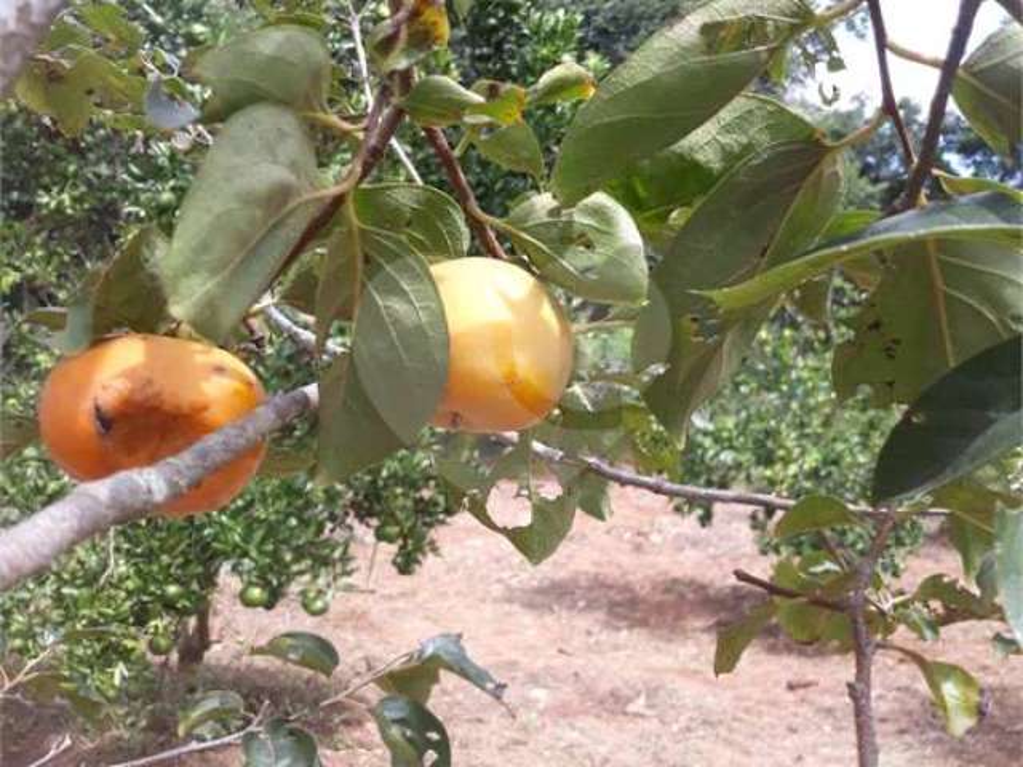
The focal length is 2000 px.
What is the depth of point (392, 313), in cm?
61.6
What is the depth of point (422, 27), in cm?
60.1
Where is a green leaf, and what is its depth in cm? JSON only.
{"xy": [729, 256], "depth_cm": 64.3}
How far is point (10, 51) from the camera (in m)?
0.520
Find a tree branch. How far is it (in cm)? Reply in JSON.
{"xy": [464, 192], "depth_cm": 66.1}
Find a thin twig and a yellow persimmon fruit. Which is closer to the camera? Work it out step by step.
Thin twig: at (670, 486), depth ~ 91.4 cm
Yellow persimmon fruit: at (149, 411), depth ~ 63.3 cm
Depths: 63.3 < 91.4
Closer: yellow persimmon fruit
